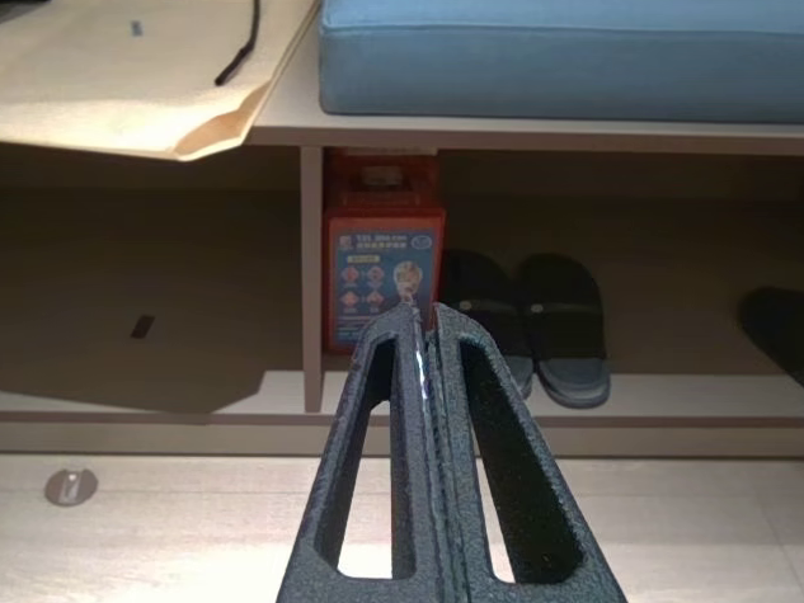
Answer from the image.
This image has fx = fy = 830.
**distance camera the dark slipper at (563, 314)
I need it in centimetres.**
104.5 centimeters.

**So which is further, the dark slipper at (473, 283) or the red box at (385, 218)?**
The dark slipper.

